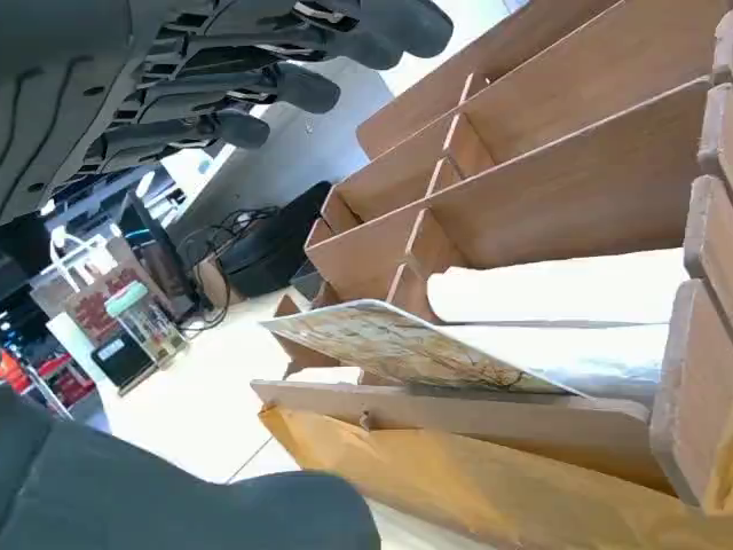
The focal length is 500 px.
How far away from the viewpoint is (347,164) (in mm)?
849

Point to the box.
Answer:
[570,173]

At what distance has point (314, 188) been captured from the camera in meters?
0.871

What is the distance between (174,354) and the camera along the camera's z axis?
922 mm

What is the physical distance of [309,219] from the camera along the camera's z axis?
2.763ft
